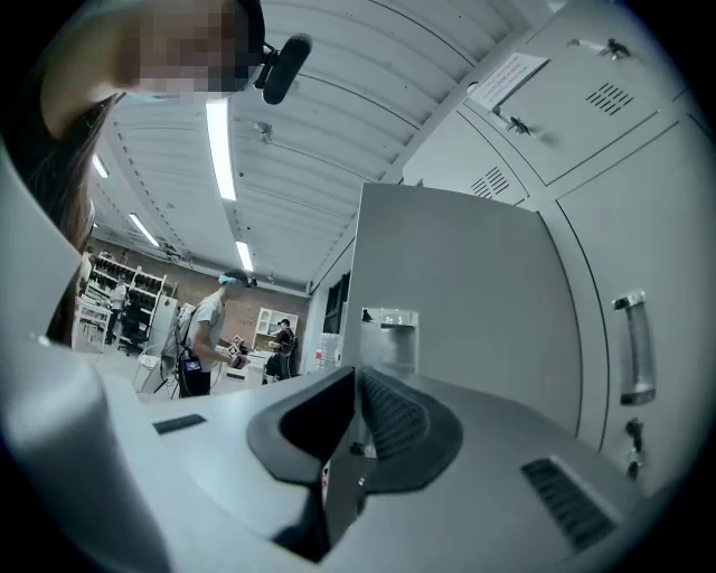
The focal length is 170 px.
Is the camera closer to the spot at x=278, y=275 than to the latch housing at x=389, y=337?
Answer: Nope.
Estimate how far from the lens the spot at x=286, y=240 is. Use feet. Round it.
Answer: Approximately 9 ft.
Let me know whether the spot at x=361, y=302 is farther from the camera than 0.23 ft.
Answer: Yep.
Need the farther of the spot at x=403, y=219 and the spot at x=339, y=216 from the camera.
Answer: The spot at x=339, y=216.
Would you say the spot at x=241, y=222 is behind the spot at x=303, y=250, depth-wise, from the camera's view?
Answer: Nope.
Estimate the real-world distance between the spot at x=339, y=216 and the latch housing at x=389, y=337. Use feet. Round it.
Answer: Approximately 8 ft.
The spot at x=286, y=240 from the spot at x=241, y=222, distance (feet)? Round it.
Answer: Approximately 3 ft.
